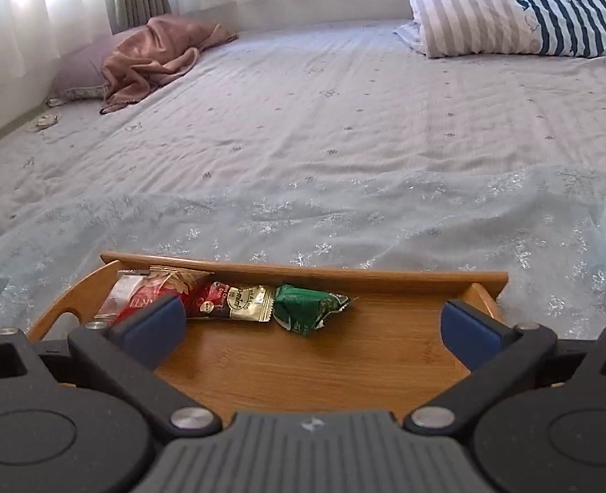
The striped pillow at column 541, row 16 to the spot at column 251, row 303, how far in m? 1.022 m
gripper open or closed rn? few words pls it's open
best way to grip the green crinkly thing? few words gently, without crushing it
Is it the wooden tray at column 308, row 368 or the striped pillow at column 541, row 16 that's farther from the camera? the striped pillow
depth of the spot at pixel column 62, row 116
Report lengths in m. 0.989 m
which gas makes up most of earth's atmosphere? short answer nitrogen
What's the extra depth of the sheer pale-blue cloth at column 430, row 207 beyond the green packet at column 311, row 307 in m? 0.108 m
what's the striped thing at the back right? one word pillow
